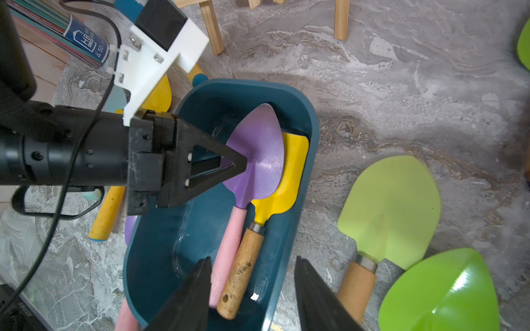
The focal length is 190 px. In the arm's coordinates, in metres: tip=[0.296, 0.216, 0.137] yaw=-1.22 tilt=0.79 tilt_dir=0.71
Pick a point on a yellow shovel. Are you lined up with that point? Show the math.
Yellow shovel: pixel (295, 171)
Going straight down, the gripper lands at: (282, 249)
Gap right in the image ≈ 0.010 m
Gap up in the image ≈ 0.069 m
Image right, in the arm's axes = (cos(yaw), sin(yaw)) = (cos(-1.22), sin(-1.22)) = (0.344, -0.939)
Image up, in the arm's axes = (-sin(yaw), cos(yaw)) = (0.939, 0.344)
Move = gap right · image right + gap up · image up = 0.010 · (0.344, -0.939) + 0.069 · (0.939, 0.344) = (0.068, 0.014) m
Goal = tip + move = (0.296, 0.216) + (0.068, 0.014) = (0.364, 0.230) m
Length of the move = √(0.068² + 0.014²) = 0.069 m
Lined up (within 0.02 m)? 0.069 ≥ 0.02, so no
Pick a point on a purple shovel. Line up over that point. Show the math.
Purple shovel: pixel (258, 155)
Going straight down, the gripper lands at: (282, 249)
Gap right in the image ≈ -0.030 m
Gap up in the image ≈ 0.089 m
Image right, in the arm's axes = (cos(yaw), sin(yaw)) = (cos(-1.22), sin(-1.22)) = (0.344, -0.939)
Image up, in the arm's axes = (-sin(yaw), cos(yaw)) = (0.939, 0.344)
Move = gap right · image right + gap up · image up = -0.030 · (0.344, -0.939) + 0.089 · (0.939, 0.344) = (0.073, 0.059) m
Goal = tip + move = (0.296, 0.216) + (0.073, 0.059) = (0.369, 0.275) m
Length of the move = √(0.073² + 0.059²) = 0.094 m
Lined up already (within 0.02 m)? 0.094 ≥ 0.02, so no
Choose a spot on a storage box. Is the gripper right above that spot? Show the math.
Storage box: pixel (155, 257)
Going straight down, the gripper lands at: (282, 249)
Gap right in the image ≈ -0.158 m
Gap up in the image ≈ -0.020 m
Image right, in the arm's axes = (cos(yaw), sin(yaw)) = (cos(-1.22), sin(-1.22)) = (0.344, -0.939)
Image up, in the arm's axes = (-sin(yaw), cos(yaw)) = (0.939, 0.344)
Move = gap right · image right + gap up · image up = -0.158 · (0.344, -0.939) + (-0.020) · (0.939, 0.344) = (-0.073, 0.141) m
Goal = tip + move = (0.296, 0.216) + (-0.073, 0.141) = (0.223, 0.357) m
Length of the move = √((-0.073)² + 0.141²) = 0.159 m
Lined up (within 0.02 m)? 0.159 ≥ 0.02, so no
